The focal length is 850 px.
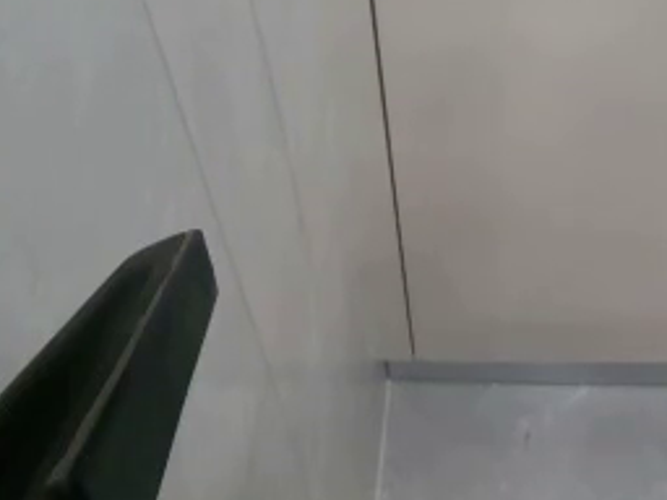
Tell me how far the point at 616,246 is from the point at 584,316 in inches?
4.23

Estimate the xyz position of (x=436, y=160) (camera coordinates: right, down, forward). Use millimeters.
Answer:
(86, -73, 691)

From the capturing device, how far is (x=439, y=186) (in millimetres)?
713

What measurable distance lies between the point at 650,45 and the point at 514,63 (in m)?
0.098

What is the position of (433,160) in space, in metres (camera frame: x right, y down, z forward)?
(0.084, -0.073, 0.692)

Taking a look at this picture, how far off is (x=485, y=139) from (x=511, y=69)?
2.76 inches

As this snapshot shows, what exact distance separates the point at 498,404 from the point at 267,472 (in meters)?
0.423

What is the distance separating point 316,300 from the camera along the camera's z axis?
53.9 centimetres

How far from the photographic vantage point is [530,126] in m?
0.654

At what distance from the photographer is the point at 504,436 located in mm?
784

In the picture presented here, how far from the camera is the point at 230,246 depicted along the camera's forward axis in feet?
1.234

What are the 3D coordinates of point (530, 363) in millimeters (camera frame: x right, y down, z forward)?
(199, 114, 828)

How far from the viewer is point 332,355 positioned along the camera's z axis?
1.908 ft

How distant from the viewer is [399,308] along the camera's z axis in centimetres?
82.8

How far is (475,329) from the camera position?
84.0 cm

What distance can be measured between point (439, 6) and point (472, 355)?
1.245ft

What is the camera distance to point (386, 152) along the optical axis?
2.289ft

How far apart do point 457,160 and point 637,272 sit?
0.699 feet
